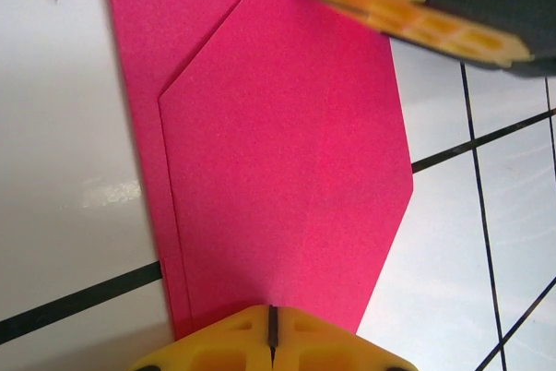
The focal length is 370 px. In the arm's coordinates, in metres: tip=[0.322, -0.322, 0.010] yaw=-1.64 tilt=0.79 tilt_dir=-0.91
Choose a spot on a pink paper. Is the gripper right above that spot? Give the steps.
Pink paper: pixel (276, 142)
Where the gripper would land: (263, 322)
Error right in the image ≈ 0.005 m
Error up in the image ≈ 0.048 m
Image right, in the arm's axes = (cos(yaw), sin(yaw)) = (cos(-1.64), sin(-1.64)) = (-0.069, -0.998)
Image up, in the arm's axes = (-sin(yaw), cos(yaw)) = (0.998, -0.069)
Move = error right × image right + error up × image up = 0.005 × (-0.069, -0.998) + 0.048 × (0.998, -0.069) = (0.048, -0.008) m
New position = tip + move = (0.322, -0.322) + (0.048, -0.008) = (0.370, -0.330) m
Length of the move = √(0.048² + (-0.008)²) = 0.049 m
Lined up (within 0.02 m)? 0.049 ≥ 0.02, so no
